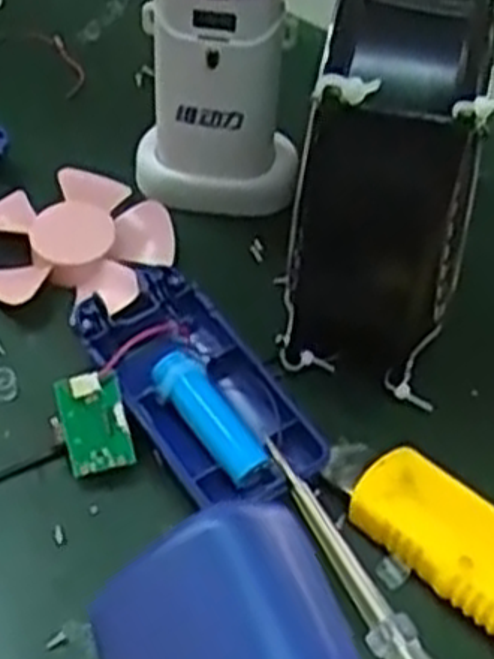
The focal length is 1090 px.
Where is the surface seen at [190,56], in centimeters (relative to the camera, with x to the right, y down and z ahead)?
(-1.9, -9.4, 37.4)

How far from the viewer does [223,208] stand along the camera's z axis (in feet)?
1.387

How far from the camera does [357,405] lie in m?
0.367

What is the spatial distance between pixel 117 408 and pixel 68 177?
11.2 centimetres

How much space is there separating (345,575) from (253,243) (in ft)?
0.472

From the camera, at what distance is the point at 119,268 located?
39.1 cm

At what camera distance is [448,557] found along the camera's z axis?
317mm

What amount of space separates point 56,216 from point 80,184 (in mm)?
18

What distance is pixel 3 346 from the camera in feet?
1.224

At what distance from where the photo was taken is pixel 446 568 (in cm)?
31.5

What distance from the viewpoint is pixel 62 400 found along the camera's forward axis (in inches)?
13.41

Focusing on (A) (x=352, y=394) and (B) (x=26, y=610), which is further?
(A) (x=352, y=394)

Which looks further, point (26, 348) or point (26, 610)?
point (26, 348)

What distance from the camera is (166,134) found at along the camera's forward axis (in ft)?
1.314

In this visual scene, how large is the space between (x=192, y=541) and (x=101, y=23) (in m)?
0.355

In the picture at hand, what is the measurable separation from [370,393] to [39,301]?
0.120m

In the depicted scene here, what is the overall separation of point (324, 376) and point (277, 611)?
20.0 cm

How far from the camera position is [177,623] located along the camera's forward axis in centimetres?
18.4

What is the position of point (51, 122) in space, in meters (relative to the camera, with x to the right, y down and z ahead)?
(-0.082, -0.087, 0.449)

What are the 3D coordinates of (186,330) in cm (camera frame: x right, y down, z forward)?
(-2.1, 0.0, 37.4)
